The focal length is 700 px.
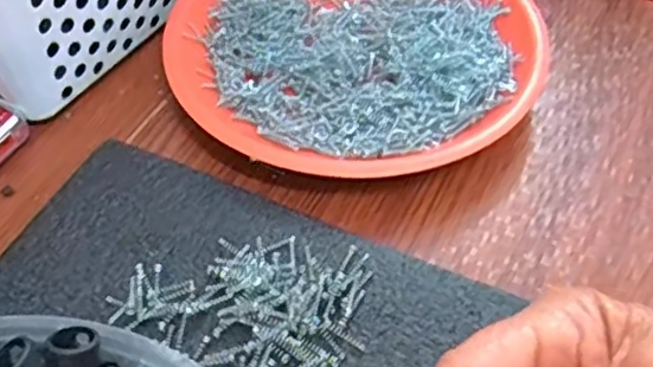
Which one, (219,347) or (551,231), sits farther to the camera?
(551,231)

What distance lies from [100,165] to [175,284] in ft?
0.264

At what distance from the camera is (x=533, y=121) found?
380 millimetres

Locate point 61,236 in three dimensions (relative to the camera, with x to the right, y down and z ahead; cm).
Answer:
(-11.7, 2.3, 30.8)

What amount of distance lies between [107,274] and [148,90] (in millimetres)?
121

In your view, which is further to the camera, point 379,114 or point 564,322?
point 379,114

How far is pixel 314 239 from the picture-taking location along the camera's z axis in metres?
0.306

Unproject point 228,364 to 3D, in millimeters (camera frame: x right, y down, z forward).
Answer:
(-38, 70, 268)

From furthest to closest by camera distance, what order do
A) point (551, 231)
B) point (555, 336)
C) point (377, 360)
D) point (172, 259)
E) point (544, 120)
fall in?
point (544, 120)
point (551, 231)
point (172, 259)
point (377, 360)
point (555, 336)

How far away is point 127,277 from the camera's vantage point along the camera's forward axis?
0.967 feet

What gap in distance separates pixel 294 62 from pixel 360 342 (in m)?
0.160

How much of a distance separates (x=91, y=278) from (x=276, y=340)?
8.5 cm

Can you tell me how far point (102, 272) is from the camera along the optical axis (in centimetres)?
29.6

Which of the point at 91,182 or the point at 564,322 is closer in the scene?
the point at 564,322

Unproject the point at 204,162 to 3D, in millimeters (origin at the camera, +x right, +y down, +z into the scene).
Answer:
(-61, -10, 349)

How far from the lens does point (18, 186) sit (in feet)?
1.114

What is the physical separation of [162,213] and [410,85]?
0.136 meters

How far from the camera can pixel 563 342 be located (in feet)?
0.638

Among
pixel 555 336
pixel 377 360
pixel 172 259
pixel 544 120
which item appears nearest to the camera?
pixel 555 336

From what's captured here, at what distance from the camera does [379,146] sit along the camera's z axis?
0.330 metres

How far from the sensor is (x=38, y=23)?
31.8cm

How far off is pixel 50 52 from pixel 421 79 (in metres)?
0.180

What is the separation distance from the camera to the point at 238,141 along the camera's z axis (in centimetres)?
32.2
